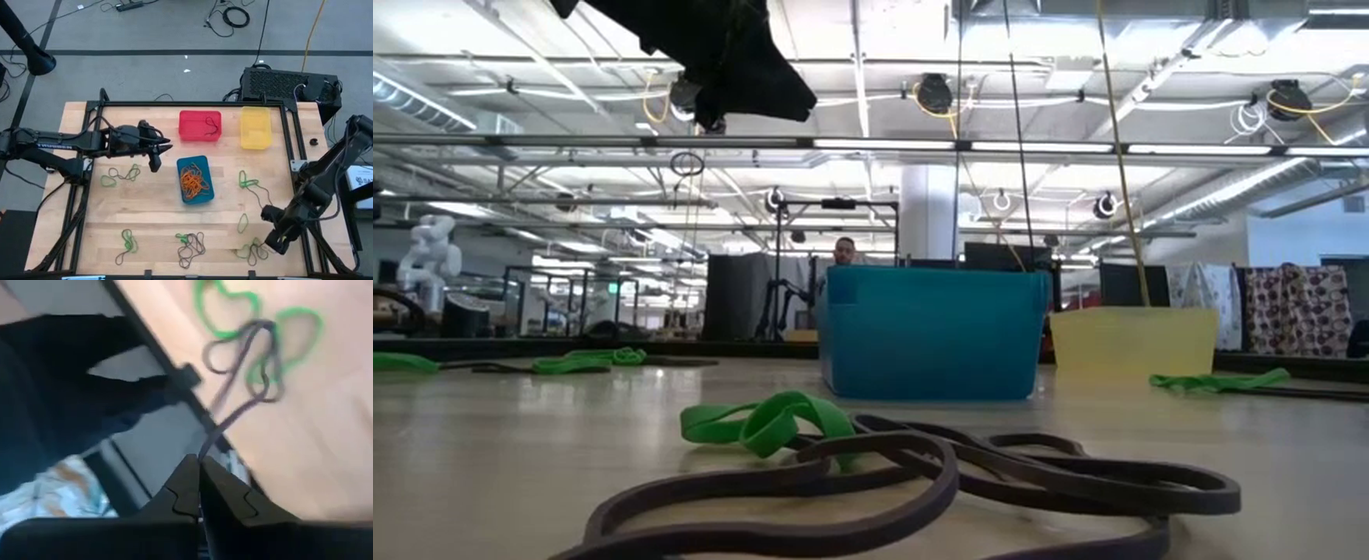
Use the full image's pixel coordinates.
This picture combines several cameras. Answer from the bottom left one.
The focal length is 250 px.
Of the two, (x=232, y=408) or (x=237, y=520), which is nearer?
(x=237, y=520)

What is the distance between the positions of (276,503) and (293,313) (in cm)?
18.9

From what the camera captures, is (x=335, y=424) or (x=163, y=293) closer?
(x=335, y=424)

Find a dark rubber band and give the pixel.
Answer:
(240, 363)

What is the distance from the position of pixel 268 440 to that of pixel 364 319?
122 millimetres

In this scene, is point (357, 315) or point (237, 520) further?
point (357, 315)

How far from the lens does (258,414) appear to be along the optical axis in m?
0.24

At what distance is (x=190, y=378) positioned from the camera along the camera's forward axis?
0.26m

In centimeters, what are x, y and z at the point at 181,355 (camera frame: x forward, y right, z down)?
(25.8, -0.5, -6.6)

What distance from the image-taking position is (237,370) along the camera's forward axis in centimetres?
23.1

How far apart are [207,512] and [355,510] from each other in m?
0.20

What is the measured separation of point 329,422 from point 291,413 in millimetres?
29

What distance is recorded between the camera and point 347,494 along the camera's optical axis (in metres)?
0.22

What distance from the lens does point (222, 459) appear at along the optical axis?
0.29 meters

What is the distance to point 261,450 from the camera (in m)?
0.26

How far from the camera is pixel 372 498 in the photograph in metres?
0.21

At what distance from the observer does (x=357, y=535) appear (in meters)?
0.04

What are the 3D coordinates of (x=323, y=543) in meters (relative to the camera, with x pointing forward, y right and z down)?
(0.036, 0.020, 0.018)
